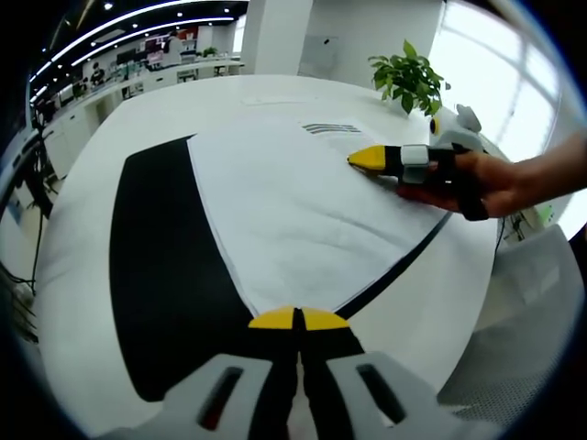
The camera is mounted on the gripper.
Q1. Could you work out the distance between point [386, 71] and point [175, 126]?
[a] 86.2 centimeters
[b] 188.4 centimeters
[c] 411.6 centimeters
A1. a

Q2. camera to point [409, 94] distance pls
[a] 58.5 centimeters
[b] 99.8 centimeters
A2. a

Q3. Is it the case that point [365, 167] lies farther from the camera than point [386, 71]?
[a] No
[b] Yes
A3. a

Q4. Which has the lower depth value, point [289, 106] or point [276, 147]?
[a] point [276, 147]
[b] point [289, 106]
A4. a

